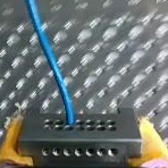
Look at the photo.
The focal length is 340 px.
Say how far the surface at (118, 123) is from the surface at (50, 141). -> Roughly 25mm.
Say the depth of the small grey connector at (80, 135). -> Its depth is about 113mm.
What depth does the camera see the surface at (50, 141) at? -> It's roughly 111mm from the lens.
At what distance from the camera does the surface at (41, 126) appear? -> Roughly 119mm.
The surface at (162, 28) or the surface at (137, 143), which one's closer? -> the surface at (137, 143)
Seen from the camera, which is farther off, the surface at (13, 51) or the surface at (118, 123)? -> My answer is the surface at (13, 51).
From this vantage point, how far off is the surface at (111, 136)? -> Somewhere near 113mm.
